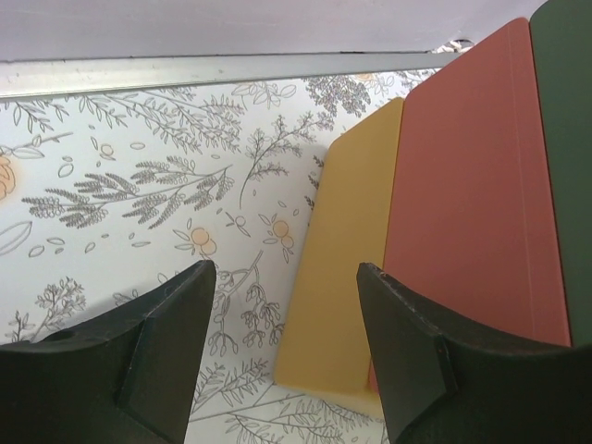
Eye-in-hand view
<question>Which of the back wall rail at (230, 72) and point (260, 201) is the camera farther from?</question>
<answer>the back wall rail at (230, 72)</answer>
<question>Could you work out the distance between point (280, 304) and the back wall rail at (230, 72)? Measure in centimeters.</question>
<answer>approximately 18.0 cm</answer>
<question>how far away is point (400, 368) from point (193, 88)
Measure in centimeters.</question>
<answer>approximately 21.0 cm</answer>
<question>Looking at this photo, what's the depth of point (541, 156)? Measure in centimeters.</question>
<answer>approximately 12.2 cm</answer>
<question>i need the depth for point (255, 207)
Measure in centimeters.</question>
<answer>approximately 23.7 cm</answer>
